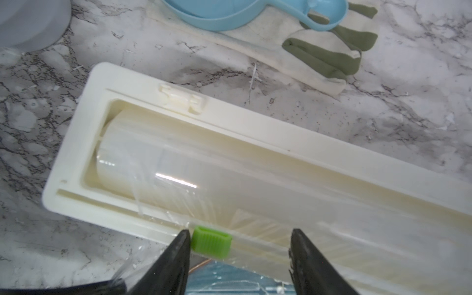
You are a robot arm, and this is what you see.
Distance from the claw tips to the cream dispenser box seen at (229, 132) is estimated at 6 cm.
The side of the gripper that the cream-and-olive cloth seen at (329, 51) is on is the right.
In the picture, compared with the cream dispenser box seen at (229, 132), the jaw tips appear lower.
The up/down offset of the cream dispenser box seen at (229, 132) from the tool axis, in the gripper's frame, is 5 cm up.
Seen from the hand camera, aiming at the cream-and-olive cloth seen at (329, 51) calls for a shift up.
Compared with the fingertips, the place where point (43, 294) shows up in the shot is lower.
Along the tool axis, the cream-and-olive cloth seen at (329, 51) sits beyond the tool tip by 15 cm.
